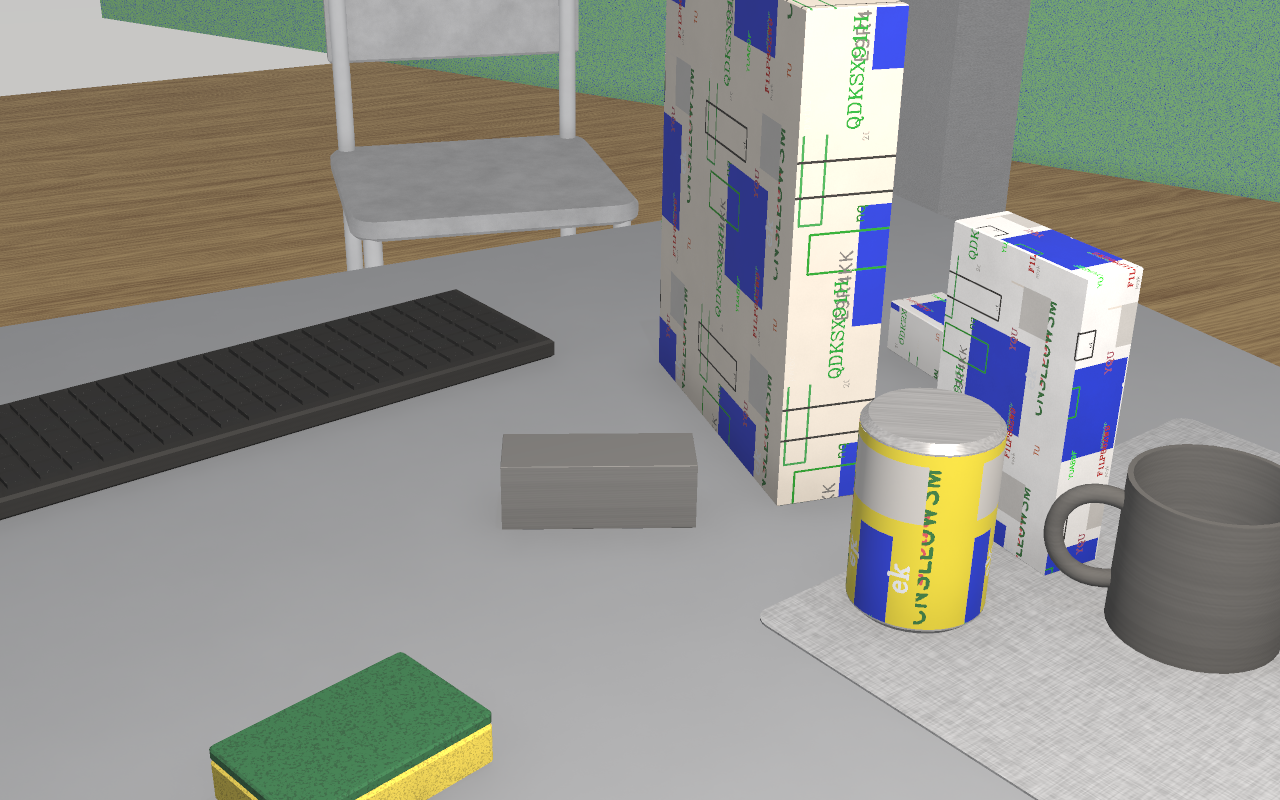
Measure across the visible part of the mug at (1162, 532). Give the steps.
Actual span ≈ 11.4 cm
Opposite edges: (1162, 446), (1162, 662)
Apparent span = 662 - 446 = 216 px
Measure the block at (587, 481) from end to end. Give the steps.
Actual span ≈ 11.2 cm
Opposite edges: (501, 482), (696, 480)
Apparent span = √((696 - 501)² + (482 - 480)²) = 195 px
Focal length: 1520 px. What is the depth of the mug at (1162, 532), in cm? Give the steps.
Distance = focal length × actual span / apparent span = 1520 × 11.4 / 216 = 80.2 cm
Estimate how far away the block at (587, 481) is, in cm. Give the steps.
Distance = focal length × actual span / apparent span = 1520 × 11.2 / 195 = 87.3 cm
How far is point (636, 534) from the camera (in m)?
0.879
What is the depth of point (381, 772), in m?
0.641
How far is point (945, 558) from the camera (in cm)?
76.6
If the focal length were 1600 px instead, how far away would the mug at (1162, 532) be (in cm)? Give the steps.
Distance = focal length × actual span / apparent span = 1600 × 11.4 / 216 = 84.4 cm
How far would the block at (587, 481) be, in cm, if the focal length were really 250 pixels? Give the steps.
Distance = focal length × actual span / apparent span = 250 × 11.2 / 195 = 14.4 cm
